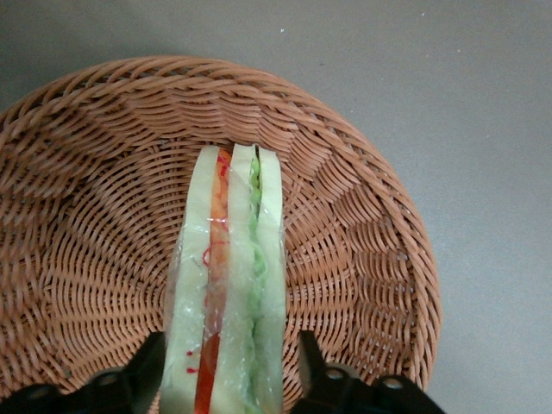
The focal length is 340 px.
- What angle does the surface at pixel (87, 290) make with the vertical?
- 88°.
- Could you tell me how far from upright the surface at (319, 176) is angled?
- 27°.
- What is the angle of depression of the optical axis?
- 83°.
